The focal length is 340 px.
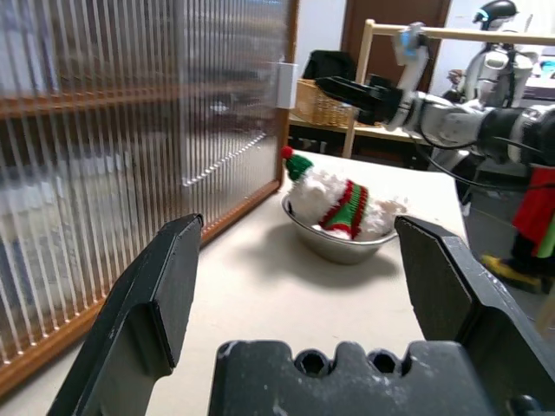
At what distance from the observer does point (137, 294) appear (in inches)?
2.68

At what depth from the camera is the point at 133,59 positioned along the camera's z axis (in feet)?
0.813

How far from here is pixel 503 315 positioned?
65 mm

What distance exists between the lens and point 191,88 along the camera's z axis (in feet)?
1.020

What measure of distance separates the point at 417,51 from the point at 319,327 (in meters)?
0.409

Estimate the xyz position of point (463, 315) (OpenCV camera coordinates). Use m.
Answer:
(0.039, 0.022, 0.071)

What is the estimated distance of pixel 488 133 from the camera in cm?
41.5

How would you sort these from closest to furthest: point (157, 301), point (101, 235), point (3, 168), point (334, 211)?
point (157, 301)
point (3, 168)
point (101, 235)
point (334, 211)

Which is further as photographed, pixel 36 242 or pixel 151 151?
pixel 151 151

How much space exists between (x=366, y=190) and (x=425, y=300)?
12.80 inches

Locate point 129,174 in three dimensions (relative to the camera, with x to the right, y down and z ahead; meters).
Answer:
(-0.118, -0.028, 0.270)

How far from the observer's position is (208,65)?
325mm

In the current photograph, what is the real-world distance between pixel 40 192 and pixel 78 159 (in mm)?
33

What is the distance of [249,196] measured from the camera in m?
0.481

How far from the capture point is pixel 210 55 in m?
0.323

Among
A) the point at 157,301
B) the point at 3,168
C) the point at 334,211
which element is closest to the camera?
the point at 157,301

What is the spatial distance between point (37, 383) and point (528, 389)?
0.902 feet

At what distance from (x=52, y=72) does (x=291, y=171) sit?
250mm

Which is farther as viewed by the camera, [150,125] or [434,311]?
[150,125]

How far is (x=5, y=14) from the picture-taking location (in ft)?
0.574

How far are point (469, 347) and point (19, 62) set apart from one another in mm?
239

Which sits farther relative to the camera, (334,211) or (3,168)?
(334,211)

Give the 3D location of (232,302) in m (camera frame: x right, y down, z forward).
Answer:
(-0.041, 0.085, 0.312)
